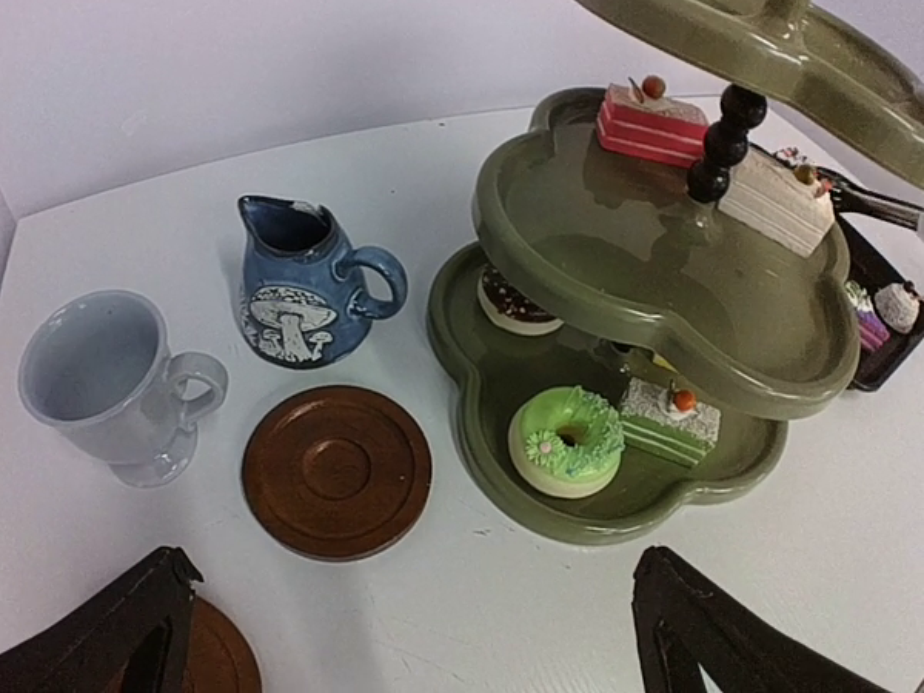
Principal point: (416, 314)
how far away is the white mug from the gripper's fingertips in x, y and z? use centimetres and camera axes x right, y down, z forward, measuring from the fingertips. -> (-18.3, -1.5, 17.4)
